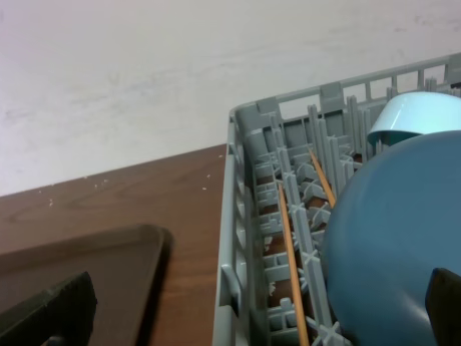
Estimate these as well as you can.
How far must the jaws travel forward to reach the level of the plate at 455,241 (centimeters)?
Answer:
around 6.8 centimeters
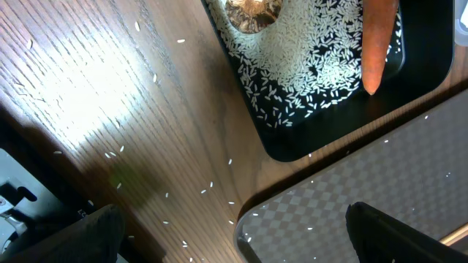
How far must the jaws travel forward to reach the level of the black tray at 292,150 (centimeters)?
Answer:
around 11.6 centimeters
